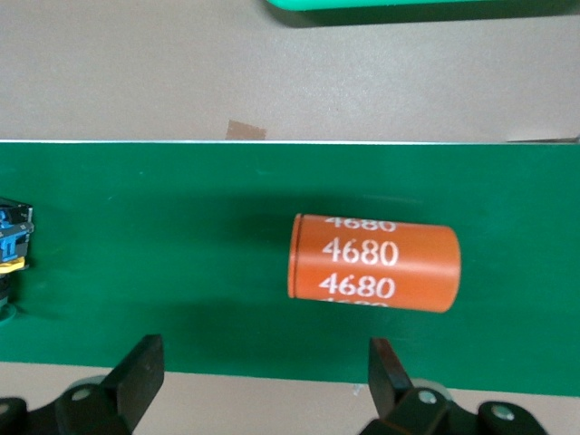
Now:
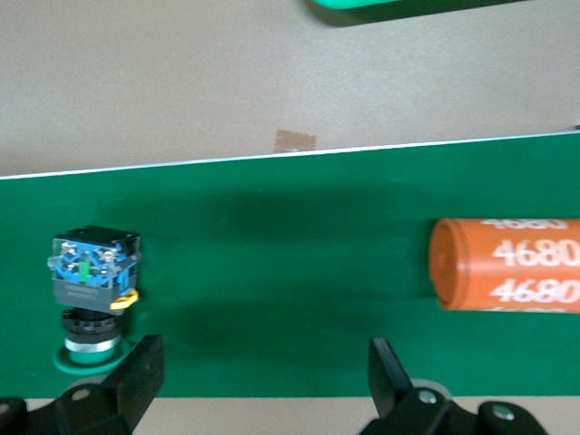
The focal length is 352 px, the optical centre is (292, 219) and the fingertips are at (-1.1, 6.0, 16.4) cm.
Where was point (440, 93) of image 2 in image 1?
[385, 99]
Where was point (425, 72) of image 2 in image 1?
[371, 77]
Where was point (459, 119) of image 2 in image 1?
[401, 124]
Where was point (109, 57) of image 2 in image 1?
[72, 35]
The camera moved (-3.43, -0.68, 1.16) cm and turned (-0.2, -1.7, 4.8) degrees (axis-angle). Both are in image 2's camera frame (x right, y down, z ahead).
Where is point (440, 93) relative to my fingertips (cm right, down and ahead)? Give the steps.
Match in image 1: (385, 99)
Lens distortion: small
Without the rotation = (385, 99) rotated by (0.2, 1.7, -4.8) degrees = (386, 89)
Parallax in x = 386 − 440 = -54 px
Pixels from centre = 386 − 292 = 94 px
Depth = (focal length × move right − pixels from centre × move ahead) ÷ parallax = (352 × (-3.43) − 94 × 1.16) ÷ (-54) = (-1207.36 − 109.04) ÷ (-54) = -1316.4 ÷ (-54) = 24.4 cm
Right of the camera ≈ 10.4 cm
Down from the camera ≈ -8.8 cm
Offset = (right, down, depth) − fingertips = (10.4, -8.8, 24.4) − (-1.1, 6.0, 16.4) = (11.5, -14.8, 8.0) cm
Between the fingers? no
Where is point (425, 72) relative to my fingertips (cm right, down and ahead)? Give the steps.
Match in image 1: (371, 77)
Lens distortion: small
Without the rotation = (371, 77) rotated by (0.2, 1.7, -4.8) degrees = (370, 68)
Parallax in x = 370 − 425 = -55 px
Pixels from centre = 370 − 292 = 78 px
Depth = (focal length × move right − pixels from centre × move ahead) ÷ parallax = (352 × (-3.43) − 78 × 1.16) ÷ (-55) = (-1207.36 − 90.48) ÷ (-55) = -1297.84 ÷ (-55) = 23.6 cm
Right of the camera ≈ 9.0 cm
Down from the camera ≈ -10.0 cm
Offset = (right, down, depth) − fingertips = (9.0, -10.0, 23.6) − (-1.1, 6.0, 16.4) = (10.1, -16.0, 7.2) cm
Between the fingers? no
